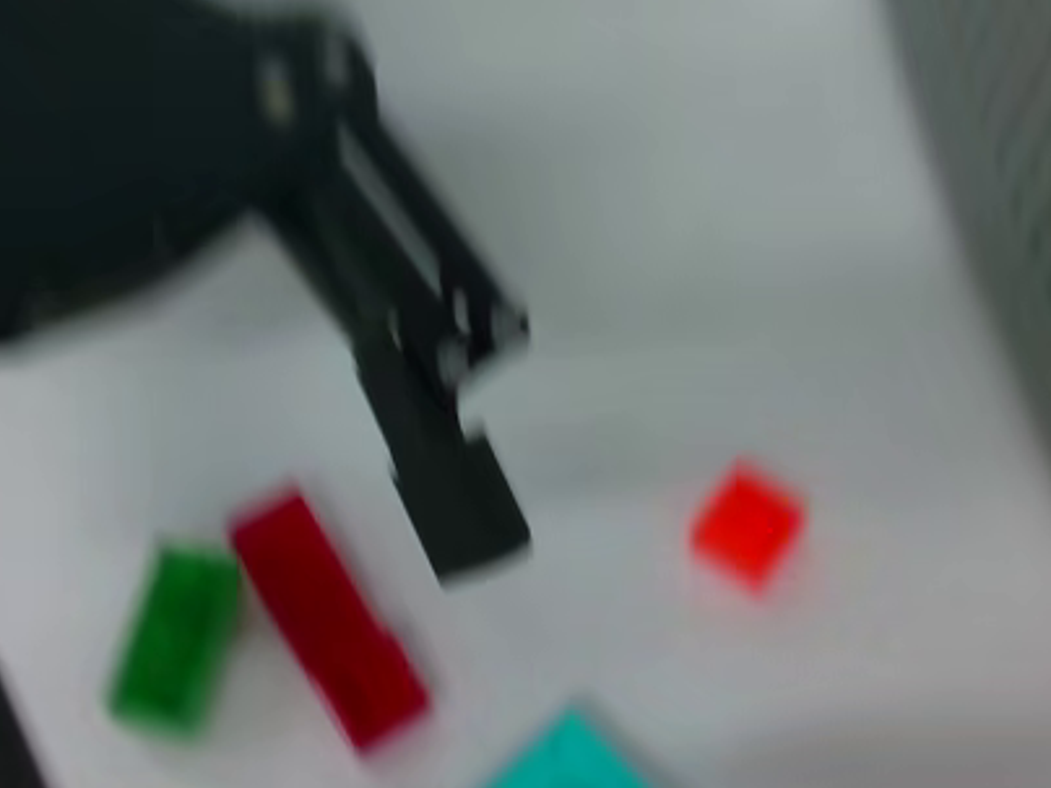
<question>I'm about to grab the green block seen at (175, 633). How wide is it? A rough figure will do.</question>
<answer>2 centimeters</answer>
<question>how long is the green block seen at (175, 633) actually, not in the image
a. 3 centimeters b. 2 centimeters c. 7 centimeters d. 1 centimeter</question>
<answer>a.</answer>
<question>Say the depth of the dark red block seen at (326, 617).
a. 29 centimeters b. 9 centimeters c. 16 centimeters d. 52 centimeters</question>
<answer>a.</answer>
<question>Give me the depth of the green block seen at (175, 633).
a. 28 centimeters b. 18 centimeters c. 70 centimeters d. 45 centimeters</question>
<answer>a.</answer>
